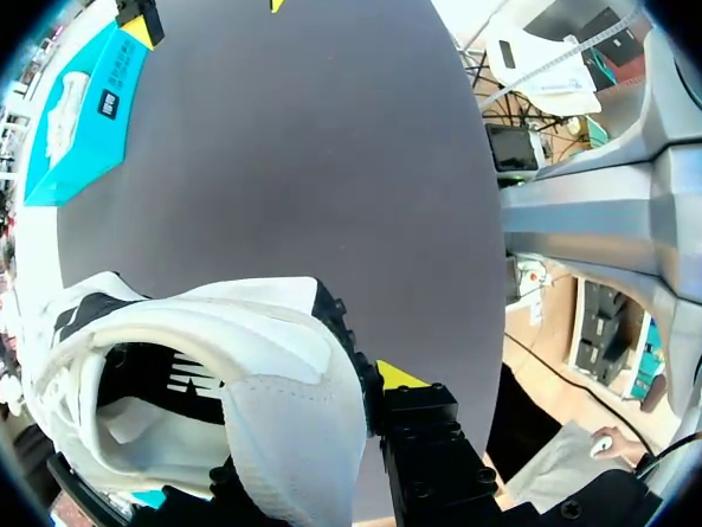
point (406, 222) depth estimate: 0.34 meters
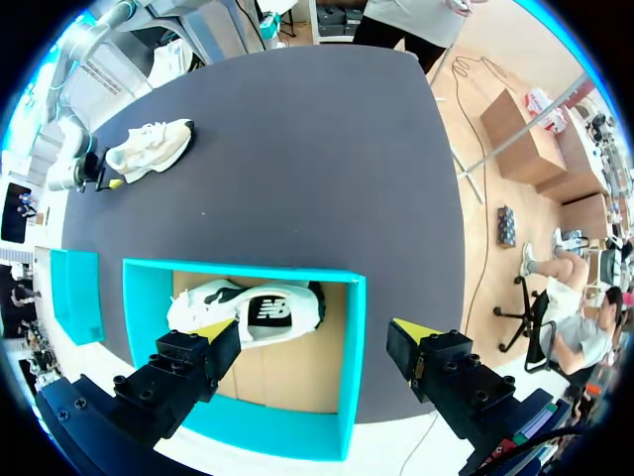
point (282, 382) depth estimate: 0.33 meters
